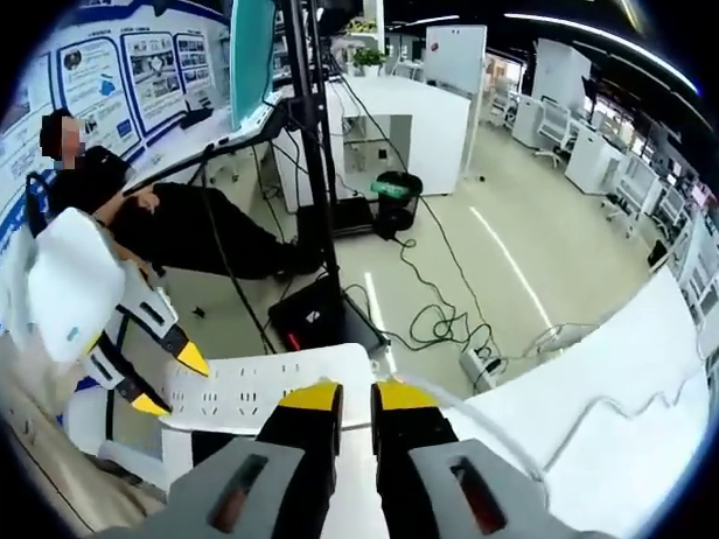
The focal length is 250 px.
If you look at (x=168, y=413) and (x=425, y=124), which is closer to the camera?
(x=168, y=413)

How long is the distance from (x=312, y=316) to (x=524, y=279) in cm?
118.8

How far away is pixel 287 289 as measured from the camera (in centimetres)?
121.2

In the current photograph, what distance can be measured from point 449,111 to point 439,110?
2.85 inches

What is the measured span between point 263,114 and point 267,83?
0.155 m

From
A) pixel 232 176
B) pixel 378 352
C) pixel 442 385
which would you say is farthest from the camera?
pixel 232 176

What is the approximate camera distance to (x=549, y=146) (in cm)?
236.0

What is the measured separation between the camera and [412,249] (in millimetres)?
1376

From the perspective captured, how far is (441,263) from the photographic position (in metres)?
1.294

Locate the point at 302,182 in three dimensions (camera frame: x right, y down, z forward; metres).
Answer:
(-0.359, -0.555, 1.471)

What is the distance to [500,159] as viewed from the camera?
2273mm

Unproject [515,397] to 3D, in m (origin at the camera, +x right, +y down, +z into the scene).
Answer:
(0.150, 0.122, 0.177)

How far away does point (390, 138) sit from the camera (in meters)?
1.588

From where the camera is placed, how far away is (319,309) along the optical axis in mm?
1057

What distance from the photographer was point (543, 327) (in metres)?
0.995

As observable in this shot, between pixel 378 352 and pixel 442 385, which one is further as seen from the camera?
pixel 378 352

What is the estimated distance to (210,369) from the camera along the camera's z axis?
19.6cm

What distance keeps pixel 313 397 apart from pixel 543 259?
174.0 centimetres

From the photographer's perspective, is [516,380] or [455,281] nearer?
[516,380]

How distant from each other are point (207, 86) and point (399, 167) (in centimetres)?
298.1

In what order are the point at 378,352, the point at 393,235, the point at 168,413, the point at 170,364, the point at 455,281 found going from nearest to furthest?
the point at 168,413
the point at 170,364
the point at 378,352
the point at 455,281
the point at 393,235

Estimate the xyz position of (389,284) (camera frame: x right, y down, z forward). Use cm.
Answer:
(14.8, 7.3, 122.0)

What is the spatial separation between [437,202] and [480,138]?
6.557ft
